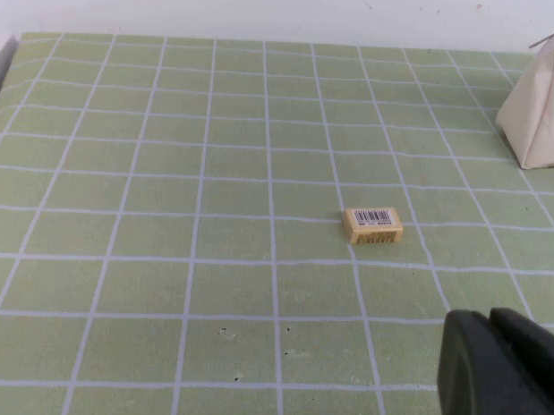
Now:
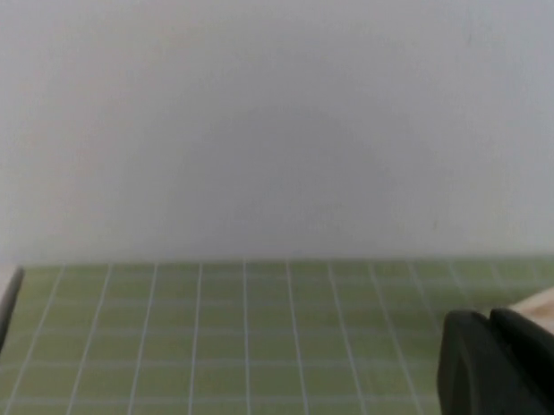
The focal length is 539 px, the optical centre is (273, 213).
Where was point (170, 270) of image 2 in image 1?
[181, 43]
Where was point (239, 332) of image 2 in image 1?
[259, 96]
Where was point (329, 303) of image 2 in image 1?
[358, 79]
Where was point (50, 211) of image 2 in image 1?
out of view
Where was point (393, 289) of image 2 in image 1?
[429, 72]
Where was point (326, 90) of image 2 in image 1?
out of view
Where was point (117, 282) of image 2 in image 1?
[123, 48]
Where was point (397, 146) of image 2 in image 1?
out of view
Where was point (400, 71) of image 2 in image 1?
out of view
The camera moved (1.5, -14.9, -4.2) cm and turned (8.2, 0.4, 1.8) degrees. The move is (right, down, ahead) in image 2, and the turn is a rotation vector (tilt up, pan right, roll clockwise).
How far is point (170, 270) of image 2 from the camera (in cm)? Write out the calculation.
In image 1: (181, 43)
Lens distortion: small
With the camera's turn undone = (181, 43) rotated by (-8.2, -0.4, -1.8) degrees = (176, 127)
Shift in y = 127 − 270 = -143 px
Pixels from centre = 127 − 213 = -86 px
Depth = (focal length × move down − pixels from centre × move ahead) / shift = (539 × (-14.9) − (-86) × (-4.2)) / (-143) = (-8031.1 − 361.2) / (-143) = -8392.3 / (-143) = 58.7 cm
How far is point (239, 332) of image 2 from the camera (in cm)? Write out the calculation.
In image 1: (259, 96)
Lens distortion: small
With the camera's turn undone = (259, 96) rotated by (-8.2, -0.4, -1.8) degrees = (253, 175)
Shift in y = 175 − 332 = -157 px
Pixels from centre = 175 − 213 = -38 px
Depth = (focal length × move down − pixels from centre × move ahead) / shift = (539 × (-14.9) − (-38) × (-4.2)) / (-157) = (-8031.1 − 159.6) / (-157) = -8190.7 / (-157) = 52.2 cm
